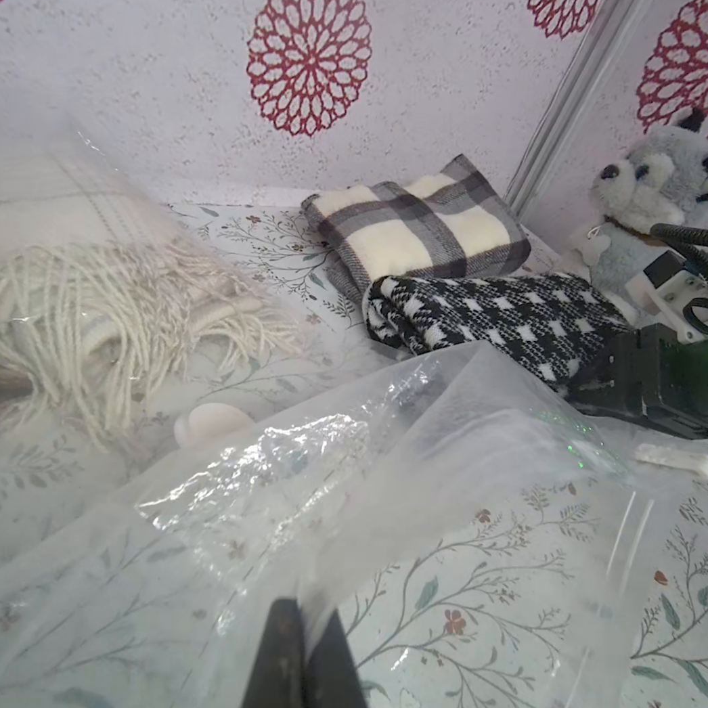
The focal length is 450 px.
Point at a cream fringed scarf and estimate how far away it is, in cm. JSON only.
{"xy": [94, 292], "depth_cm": 31.5}
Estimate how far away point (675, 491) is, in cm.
40.6
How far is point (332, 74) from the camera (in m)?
0.578
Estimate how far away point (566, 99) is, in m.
0.725
